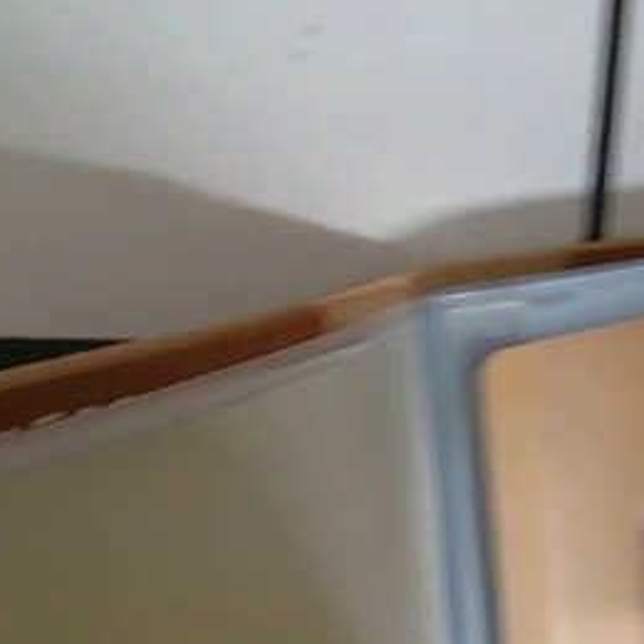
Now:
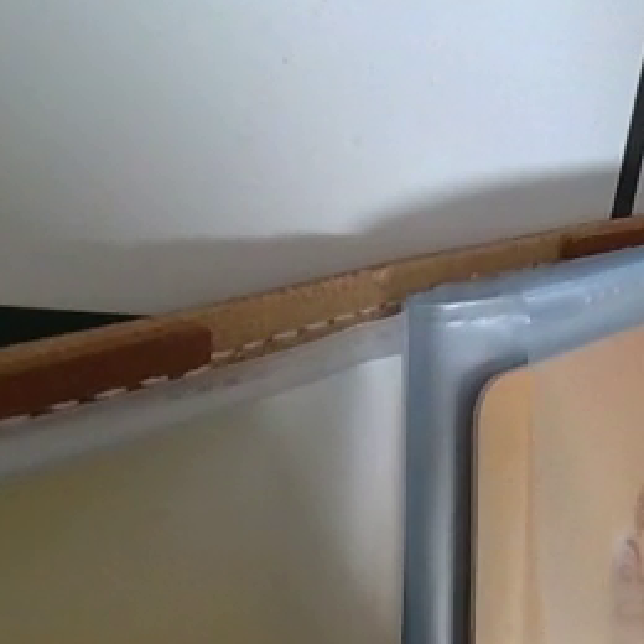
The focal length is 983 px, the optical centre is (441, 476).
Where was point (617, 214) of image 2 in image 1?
[592, 238]
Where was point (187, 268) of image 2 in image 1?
[170, 303]
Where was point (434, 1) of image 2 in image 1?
[369, 78]
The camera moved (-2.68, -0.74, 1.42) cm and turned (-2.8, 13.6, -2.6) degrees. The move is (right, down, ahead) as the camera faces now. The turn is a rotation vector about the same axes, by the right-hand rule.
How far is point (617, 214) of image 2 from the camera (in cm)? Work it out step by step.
In image 1: (592, 238)
Lens distortion: small
With the camera's turn undone = (592, 238) rotated by (2.8, -13.6, 2.6) degrees = (370, 191)
Parallax in x = 370 - 617 = -247 px
Pixels from centre = 370 - 441 = -71 px
Depth = (focal length * move right - pixels from centre * move ahead) / parallax = (983 * (-2.68) - (-71) * 1.42) / (-247) = (-2634.44 - (-100.82)) / (-247) = -2533.62 / (-247) = 10.3 cm
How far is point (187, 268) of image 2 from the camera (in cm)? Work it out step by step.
In image 1: (170, 303)
Lens distortion: small
With the camera's turn undone = (170, 303) rotated by (2.8, -13.6, 2.6) degrees = (-98, 213)
Parallax in x = -98 - 187 = -285 px
Pixels from centre = -98 - 441 = -539 px
Depth = (focal length * move right - pixels from centre * move ahead) / parallax = (983 * (-2.68) - (-539) * 1.42) / (-285) = (-2634.44 - (-765.38)) / (-285) = -1869.06 / (-285) = 6.6 cm
